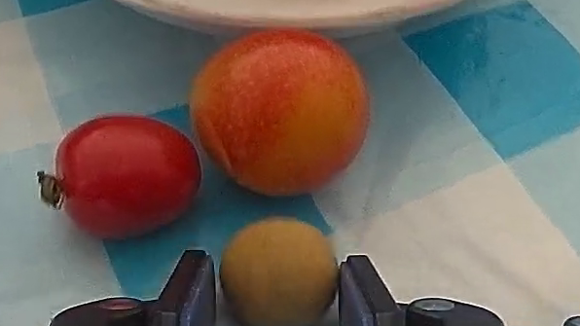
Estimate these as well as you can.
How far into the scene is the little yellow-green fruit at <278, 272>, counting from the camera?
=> About 15 centimetres.
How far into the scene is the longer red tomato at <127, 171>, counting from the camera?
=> About 17 centimetres.
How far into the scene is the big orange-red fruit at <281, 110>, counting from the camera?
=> About 17 centimetres.
